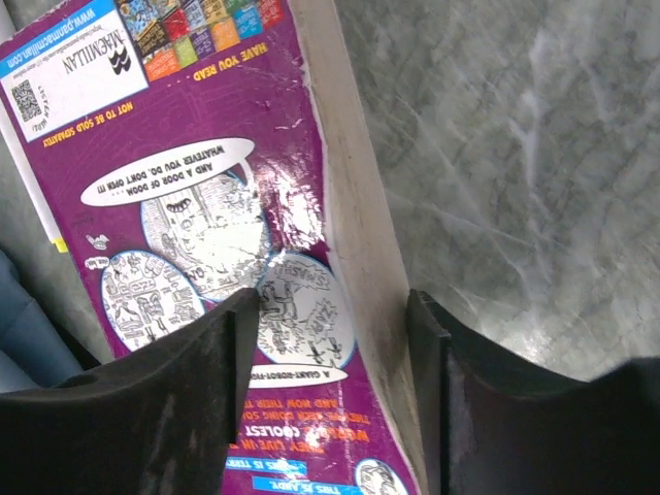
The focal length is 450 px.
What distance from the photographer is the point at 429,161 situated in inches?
5.47

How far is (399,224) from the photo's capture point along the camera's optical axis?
0.490ft

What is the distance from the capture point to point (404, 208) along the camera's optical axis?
0.147 m

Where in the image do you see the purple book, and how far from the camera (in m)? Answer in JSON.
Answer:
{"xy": [195, 196], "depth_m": 0.141}

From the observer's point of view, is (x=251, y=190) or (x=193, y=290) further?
(x=193, y=290)

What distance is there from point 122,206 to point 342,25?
0.094 m

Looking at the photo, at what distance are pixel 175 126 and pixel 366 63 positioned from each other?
0.200 ft

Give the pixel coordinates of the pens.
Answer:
(18,157)

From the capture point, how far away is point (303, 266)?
134 millimetres

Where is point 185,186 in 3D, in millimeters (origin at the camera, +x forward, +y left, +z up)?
(141, 45, 19)

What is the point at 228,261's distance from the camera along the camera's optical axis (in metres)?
0.144

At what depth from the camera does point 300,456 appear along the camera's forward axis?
15.9 cm

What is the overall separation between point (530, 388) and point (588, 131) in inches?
3.44

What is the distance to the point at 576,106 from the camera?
0.119 metres

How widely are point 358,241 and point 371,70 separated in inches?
2.14

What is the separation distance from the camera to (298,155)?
0.122 metres

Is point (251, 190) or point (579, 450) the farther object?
point (251, 190)

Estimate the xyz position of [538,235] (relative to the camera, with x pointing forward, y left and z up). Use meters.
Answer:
(0.133, -0.064, 0.004)

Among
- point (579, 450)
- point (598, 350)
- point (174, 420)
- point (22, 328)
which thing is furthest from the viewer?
point (22, 328)
